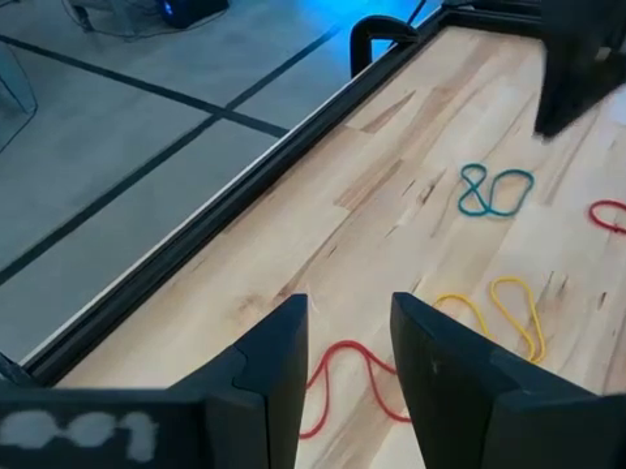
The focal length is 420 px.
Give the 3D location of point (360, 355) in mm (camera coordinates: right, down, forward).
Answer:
(34, 87, 304)

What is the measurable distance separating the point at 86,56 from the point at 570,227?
337.6cm

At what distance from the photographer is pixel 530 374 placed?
0.210 feet

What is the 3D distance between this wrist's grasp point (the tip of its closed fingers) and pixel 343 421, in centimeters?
19.4

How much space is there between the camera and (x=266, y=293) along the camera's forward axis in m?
0.352

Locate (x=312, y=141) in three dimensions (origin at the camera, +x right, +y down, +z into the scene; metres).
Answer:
(-0.001, -0.105, 0.480)

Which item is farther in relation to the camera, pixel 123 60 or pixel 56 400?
pixel 123 60

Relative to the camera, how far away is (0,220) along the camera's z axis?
184.9 centimetres

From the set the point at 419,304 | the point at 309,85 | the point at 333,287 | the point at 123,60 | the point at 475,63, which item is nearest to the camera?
the point at 419,304

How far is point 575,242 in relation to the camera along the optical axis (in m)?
0.344

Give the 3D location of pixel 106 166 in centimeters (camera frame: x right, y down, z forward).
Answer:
(-99.1, -32.8, 202.1)

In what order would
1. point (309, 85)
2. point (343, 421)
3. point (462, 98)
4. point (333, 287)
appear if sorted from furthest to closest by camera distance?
point (309, 85) > point (462, 98) > point (333, 287) > point (343, 421)

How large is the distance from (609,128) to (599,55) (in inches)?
8.17

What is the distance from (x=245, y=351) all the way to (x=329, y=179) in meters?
0.376

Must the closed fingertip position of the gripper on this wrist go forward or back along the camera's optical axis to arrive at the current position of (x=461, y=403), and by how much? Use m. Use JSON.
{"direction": "back", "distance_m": 0.042}

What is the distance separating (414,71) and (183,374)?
1.552ft

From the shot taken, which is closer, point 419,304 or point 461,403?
point 461,403

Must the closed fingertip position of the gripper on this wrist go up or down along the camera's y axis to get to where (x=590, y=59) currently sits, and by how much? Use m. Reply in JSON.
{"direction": "up", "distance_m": 0.135}

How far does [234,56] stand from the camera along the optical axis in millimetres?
2636

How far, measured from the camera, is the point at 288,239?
0.391 metres

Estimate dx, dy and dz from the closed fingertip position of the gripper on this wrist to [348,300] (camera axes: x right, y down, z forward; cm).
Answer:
(1.8, 3.2, 22.7)

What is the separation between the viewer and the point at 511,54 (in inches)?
22.22

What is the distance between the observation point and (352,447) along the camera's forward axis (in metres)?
0.262

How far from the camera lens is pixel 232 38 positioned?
9.304 ft

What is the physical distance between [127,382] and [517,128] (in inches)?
17.63

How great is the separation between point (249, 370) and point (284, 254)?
0.313 metres
